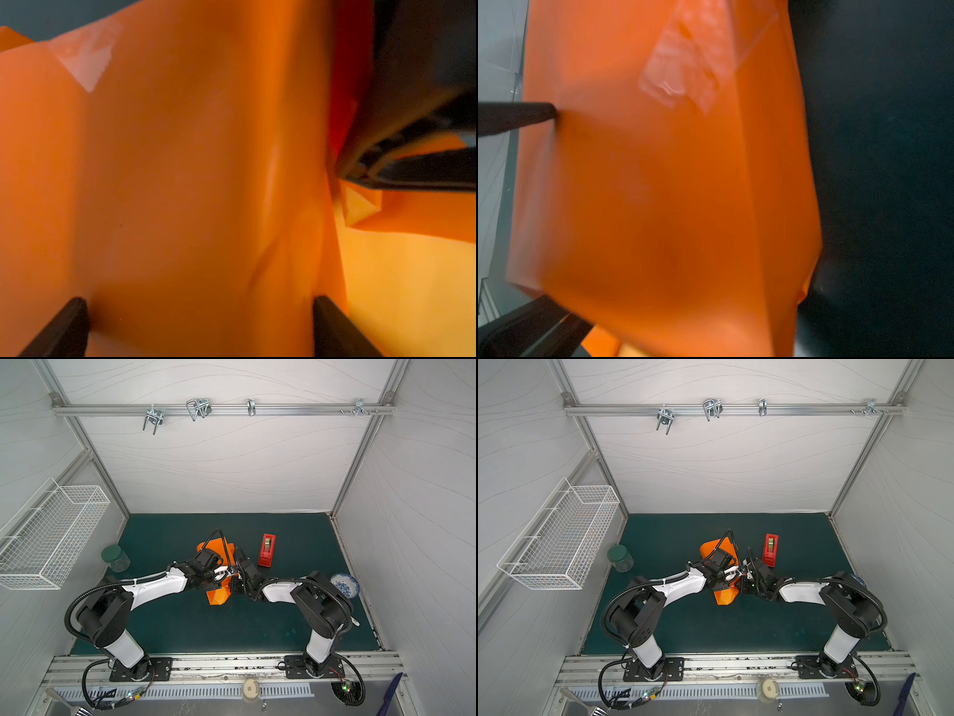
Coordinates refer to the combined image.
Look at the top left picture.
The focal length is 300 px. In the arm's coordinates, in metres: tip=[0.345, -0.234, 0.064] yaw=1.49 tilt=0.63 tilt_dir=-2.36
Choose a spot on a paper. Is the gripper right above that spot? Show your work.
Paper: at (169, 166)
Going straight down, the gripper lands at: (196, 319)
Gap right in the image ≈ -0.002 m
Gap up in the image ≈ 0.047 m
Image right, in the arm's axes = (cos(yaw), sin(yaw)) = (cos(1.49), sin(1.49)) = (0.081, 0.997)
Image up, in the arm's axes = (-sin(yaw), cos(yaw)) = (-0.997, 0.081)
Move = gap right × image right + gap up × image up = -0.002 × (0.081, 0.997) + 0.047 × (-0.997, 0.081) = (-0.047, 0.002) m
Goal = tip + move = (0.345, -0.234) + (-0.047, 0.002) = (0.298, -0.232) m
Length of the move = √((-0.047)² + 0.002²) = 0.047 m
Lined up (within 0.02 m)? 0.047 ≥ 0.02, so no
